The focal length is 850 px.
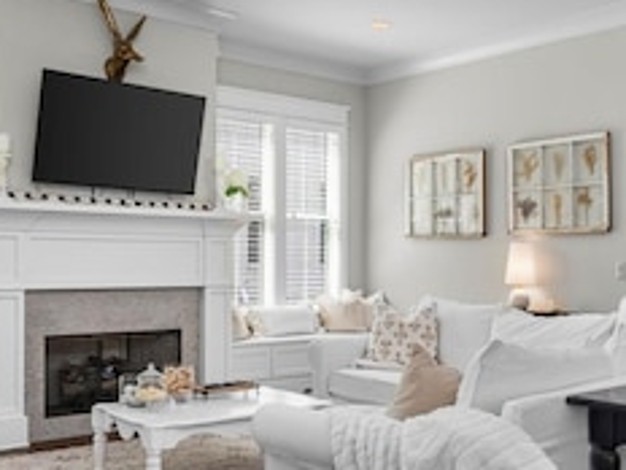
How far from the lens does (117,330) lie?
5.78 m

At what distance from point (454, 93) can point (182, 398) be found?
423 cm

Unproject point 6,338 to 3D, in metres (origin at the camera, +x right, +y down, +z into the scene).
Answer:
(-1.94, 0.66, 5.24)

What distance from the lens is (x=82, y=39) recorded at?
5.68 m

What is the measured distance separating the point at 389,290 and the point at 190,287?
241cm

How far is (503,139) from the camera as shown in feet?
23.3

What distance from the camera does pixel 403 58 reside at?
785 cm

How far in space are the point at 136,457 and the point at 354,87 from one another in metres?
4.55

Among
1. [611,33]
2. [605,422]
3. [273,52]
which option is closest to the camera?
[605,422]

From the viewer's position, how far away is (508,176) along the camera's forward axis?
7028mm

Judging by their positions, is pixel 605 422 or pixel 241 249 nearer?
pixel 605 422

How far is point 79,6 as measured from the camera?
5669 mm

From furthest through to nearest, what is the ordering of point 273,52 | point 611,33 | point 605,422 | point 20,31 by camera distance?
point 273,52 > point 611,33 > point 20,31 > point 605,422

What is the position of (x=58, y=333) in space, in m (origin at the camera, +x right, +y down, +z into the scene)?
(-1.69, 0.65, 5.51)

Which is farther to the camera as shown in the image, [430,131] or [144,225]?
[430,131]

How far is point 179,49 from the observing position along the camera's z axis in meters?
6.19

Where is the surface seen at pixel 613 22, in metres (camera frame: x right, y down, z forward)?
(2.13, -1.51, 6.35)

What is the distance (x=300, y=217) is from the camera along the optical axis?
7.82m

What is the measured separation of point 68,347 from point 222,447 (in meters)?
1.28

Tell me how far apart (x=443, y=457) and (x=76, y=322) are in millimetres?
3658

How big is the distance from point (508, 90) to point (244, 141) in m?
2.23

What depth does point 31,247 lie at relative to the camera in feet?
17.6

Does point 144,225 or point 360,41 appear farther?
point 360,41
